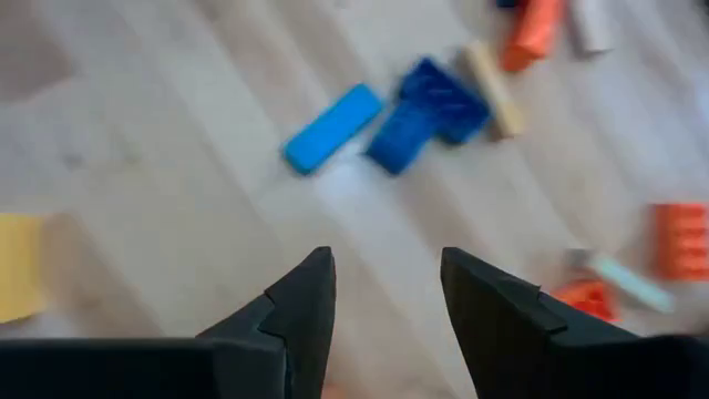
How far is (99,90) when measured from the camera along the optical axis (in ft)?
0.791

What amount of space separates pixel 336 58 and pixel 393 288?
0.178 m

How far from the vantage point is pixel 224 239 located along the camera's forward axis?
24.8 centimetres

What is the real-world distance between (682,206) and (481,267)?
313mm

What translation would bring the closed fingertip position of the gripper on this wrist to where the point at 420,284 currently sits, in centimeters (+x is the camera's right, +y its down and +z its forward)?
(3.5, 4.4, 16.0)

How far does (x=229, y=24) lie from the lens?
260 mm

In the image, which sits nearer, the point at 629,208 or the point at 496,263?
the point at 496,263

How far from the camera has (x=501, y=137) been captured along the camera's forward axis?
11.39 inches

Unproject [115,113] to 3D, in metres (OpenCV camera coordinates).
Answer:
(-0.165, -0.059, 0.242)

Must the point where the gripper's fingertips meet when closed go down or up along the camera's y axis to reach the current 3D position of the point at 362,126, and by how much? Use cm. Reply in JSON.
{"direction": "up", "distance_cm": 7.2}

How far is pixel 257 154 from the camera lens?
256mm

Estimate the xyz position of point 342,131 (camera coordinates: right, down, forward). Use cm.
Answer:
(-1.2, -4.8, 25.2)

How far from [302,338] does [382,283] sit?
19.8 centimetres

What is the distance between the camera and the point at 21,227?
221 mm

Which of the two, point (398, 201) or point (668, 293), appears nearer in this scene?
point (398, 201)

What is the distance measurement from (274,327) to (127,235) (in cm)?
22.4

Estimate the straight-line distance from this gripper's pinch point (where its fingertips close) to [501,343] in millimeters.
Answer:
42

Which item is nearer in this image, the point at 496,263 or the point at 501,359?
the point at 501,359

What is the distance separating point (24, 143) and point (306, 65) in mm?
191

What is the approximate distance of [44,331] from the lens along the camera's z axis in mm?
225

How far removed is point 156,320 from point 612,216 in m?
0.360

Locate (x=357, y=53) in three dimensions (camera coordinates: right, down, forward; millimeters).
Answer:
(-2, -112, 275)

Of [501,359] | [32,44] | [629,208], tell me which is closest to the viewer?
[501,359]

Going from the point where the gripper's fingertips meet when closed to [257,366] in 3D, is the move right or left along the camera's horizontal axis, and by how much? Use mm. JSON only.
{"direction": "left", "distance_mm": 25}

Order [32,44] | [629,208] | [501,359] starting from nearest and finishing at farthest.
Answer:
[501,359] < [32,44] < [629,208]

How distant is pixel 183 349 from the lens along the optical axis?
36mm

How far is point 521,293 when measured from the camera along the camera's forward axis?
0.074 metres
